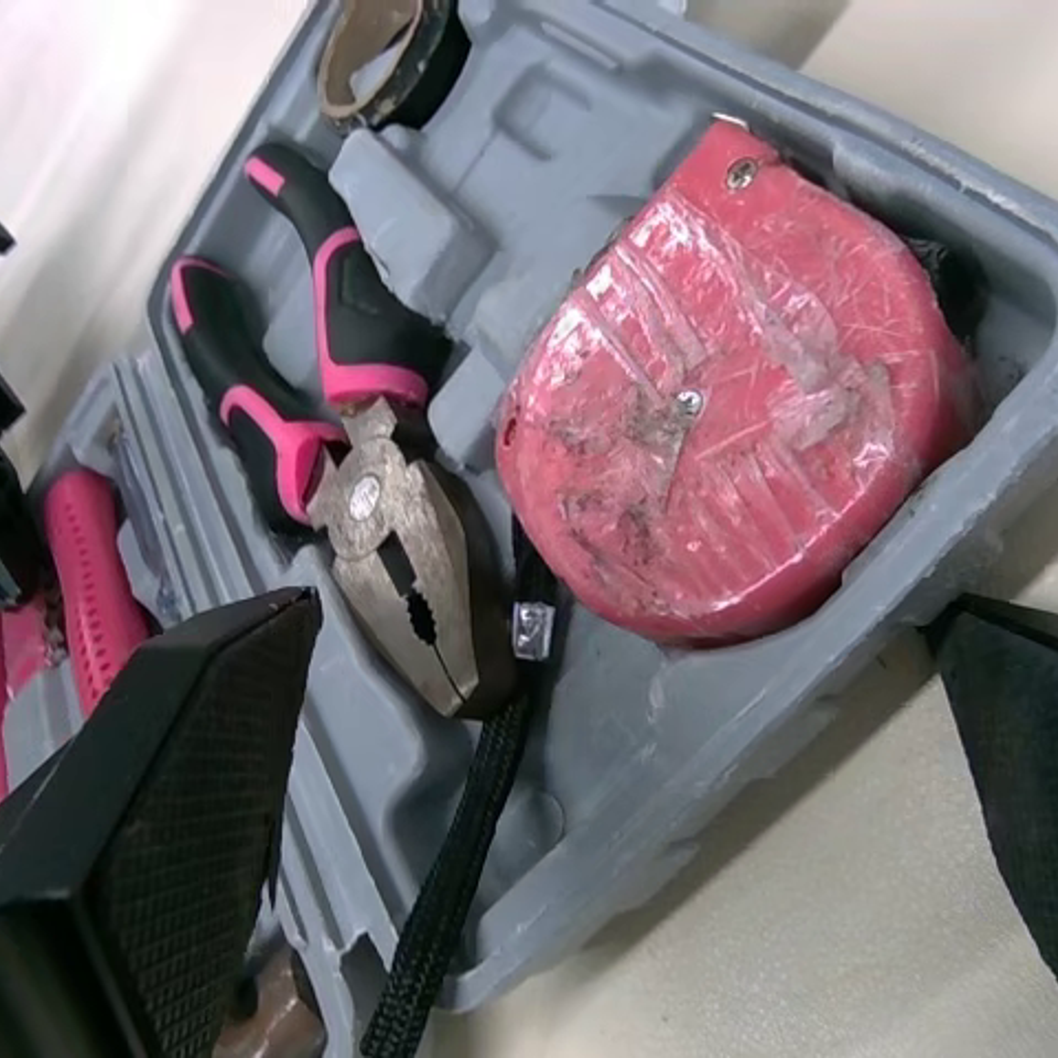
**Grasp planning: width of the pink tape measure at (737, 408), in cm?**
5.3cm.

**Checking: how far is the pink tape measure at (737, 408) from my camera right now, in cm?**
9.5cm.

